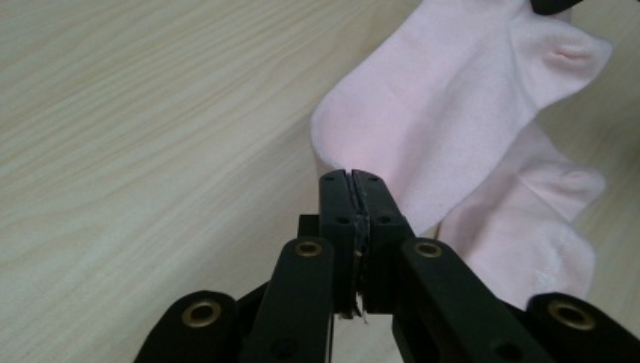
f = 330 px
From where the camera sits, does the surface at (210, 27) lie nearer than the surface at (177, 139)?

No

By what amount is the surface at (110, 31) deeper than the surface at (435, 34)?

Around 2.4 inches

distance from camera to the surface at (406, 236)?

Around 3.0 inches

For this image, determine the depth of the surface at (391, 268).

Around 3.0 inches

What's the distance from my viewpoint to the surface at (269, 34)?

Around 9.2 inches

How far is the surface at (435, 34) from the surface at (269, 34)?

Around 5.0 inches

